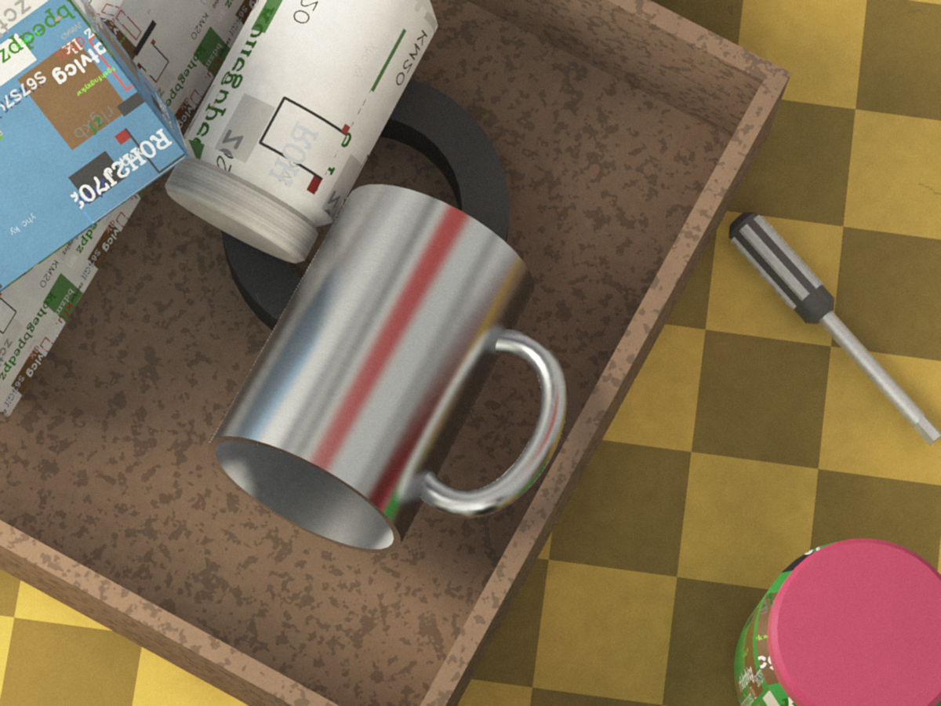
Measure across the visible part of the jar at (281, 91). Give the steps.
True size ≈ 6.4 cm
Opposite edges: (224, 61), (375, 142)
Size in pixels = sqrt((375 - 224)^2 + (142 - 61)^2) = 171 px
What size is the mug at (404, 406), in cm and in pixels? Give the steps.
True size ≈ 13.1 cm
Opposite edges: (329, 540), (499, 238)
Size in pixels = sqrt((499 - 329)^2 + (540 - 238)^2) = 347 px
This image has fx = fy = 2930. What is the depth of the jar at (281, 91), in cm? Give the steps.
Depth = focal length * true size / size in pixels = 2930 * 6.4 / 171 = 109.7 cm
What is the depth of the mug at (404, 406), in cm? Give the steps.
Depth = focal length * true size / size in pixels = 2930 * 13.1 / 347 = 110.6 cm
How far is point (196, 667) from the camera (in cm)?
109.2
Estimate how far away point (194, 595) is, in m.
1.125
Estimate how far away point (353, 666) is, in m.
1.120
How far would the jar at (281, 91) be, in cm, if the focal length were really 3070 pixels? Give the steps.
Depth = focal length * true size / size in pixels = 3070 * 6.4 / 171 = 114.9 cm
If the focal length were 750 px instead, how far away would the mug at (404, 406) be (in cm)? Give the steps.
Depth = focal length * true size / size in pixels = 750 * 13.1 / 347 = 28.3 cm
